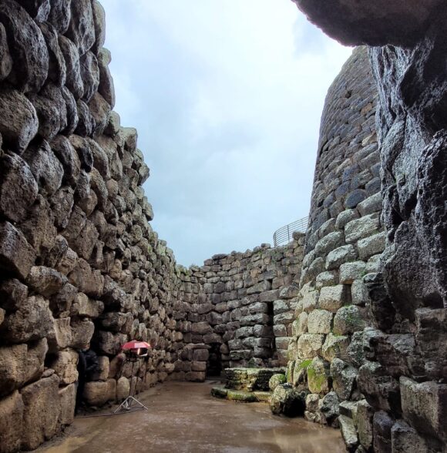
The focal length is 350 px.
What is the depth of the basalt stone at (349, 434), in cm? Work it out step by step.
Edge pixels: (342, 414), (352, 451)
True size ≈ 27.8 cm
Size in pixels = √((352 - 342)² + (451 - 414)²) = 38 px
Depth = focal length · true size / size in pixels = 350 · 27.8 / 38 = 256.1 cm
